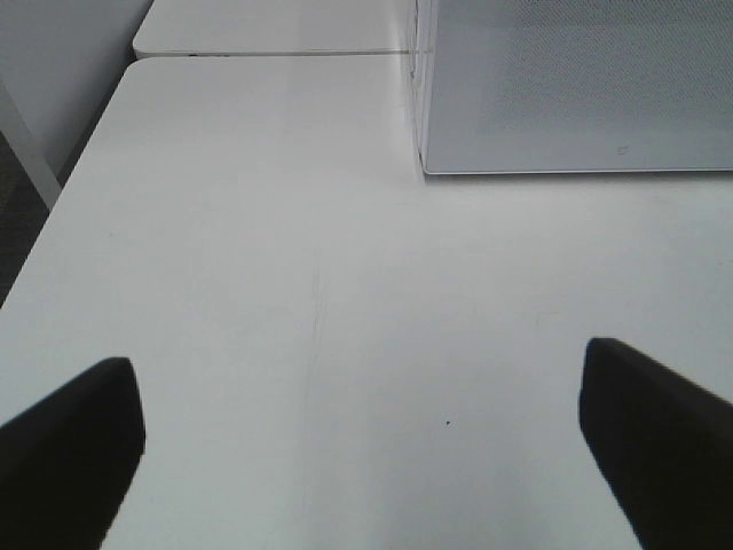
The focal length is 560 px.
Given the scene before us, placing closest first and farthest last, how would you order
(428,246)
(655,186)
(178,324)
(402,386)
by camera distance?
(402,386), (178,324), (428,246), (655,186)

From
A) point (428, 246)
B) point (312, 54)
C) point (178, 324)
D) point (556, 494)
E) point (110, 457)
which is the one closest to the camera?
point (110, 457)

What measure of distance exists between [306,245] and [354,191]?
0.08 m

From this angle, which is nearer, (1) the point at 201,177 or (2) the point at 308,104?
(1) the point at 201,177

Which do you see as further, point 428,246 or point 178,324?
point 428,246

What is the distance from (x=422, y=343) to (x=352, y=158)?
0.759 ft

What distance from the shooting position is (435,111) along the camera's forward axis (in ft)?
1.58

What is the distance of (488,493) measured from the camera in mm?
350

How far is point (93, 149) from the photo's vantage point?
0.60 m

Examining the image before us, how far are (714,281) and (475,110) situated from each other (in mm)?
236

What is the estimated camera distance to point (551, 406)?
388 mm

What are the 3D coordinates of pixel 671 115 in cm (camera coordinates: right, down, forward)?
(26.2, -11.5, 48.7)

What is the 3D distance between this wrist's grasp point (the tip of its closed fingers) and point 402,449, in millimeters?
269

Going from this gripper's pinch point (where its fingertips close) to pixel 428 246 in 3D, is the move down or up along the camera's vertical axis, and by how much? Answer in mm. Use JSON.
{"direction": "up", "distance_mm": 34}

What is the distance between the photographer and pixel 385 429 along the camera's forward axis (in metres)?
0.38

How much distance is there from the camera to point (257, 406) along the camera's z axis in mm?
394

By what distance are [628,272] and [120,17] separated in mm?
678

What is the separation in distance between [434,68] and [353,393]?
260 mm

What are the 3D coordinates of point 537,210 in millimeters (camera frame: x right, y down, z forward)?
(159, -36, 519)

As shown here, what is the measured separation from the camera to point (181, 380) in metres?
0.41

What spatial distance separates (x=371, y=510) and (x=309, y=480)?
43 mm

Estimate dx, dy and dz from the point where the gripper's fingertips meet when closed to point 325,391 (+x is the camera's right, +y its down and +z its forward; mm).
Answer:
(-27, 68, 279)

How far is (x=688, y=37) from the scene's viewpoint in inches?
17.15

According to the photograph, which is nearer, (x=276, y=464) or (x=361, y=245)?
(x=276, y=464)

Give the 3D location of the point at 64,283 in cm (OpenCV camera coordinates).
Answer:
(-25.0, 2.8, 47.5)

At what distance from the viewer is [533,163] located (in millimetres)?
526

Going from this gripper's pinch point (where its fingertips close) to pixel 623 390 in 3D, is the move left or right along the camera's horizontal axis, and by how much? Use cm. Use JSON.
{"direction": "right", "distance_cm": 4.8}
